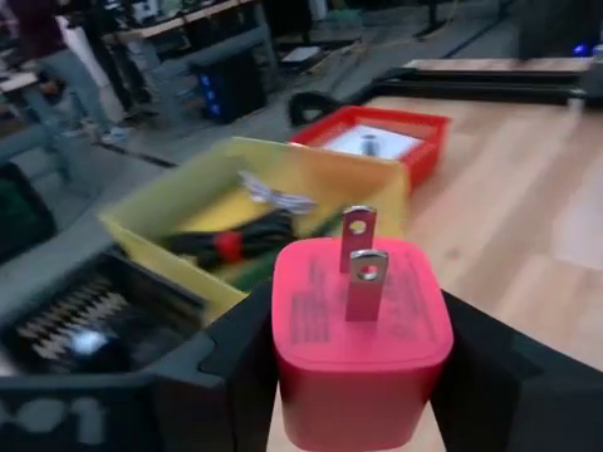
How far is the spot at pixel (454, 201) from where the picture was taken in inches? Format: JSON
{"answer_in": 15.8}

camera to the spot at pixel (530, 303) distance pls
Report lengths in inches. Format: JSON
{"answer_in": 11.1}

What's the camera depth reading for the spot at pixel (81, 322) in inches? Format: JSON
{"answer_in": 13.8}

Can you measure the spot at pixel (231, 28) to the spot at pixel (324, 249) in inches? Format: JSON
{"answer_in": 154.8}

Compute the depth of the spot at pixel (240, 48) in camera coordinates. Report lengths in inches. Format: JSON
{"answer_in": 133.0}

